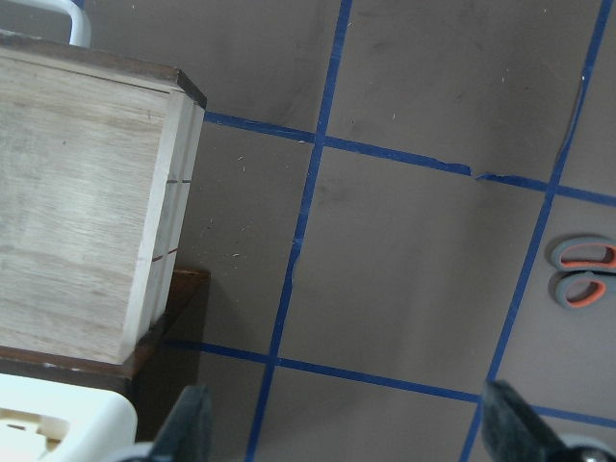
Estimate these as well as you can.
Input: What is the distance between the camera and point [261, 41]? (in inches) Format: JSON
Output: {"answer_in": 16.6}
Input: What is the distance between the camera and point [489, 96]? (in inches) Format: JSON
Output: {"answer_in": 17.0}
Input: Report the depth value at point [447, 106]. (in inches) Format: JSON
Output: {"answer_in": 17.1}
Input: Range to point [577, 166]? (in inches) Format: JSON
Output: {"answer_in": 17.5}
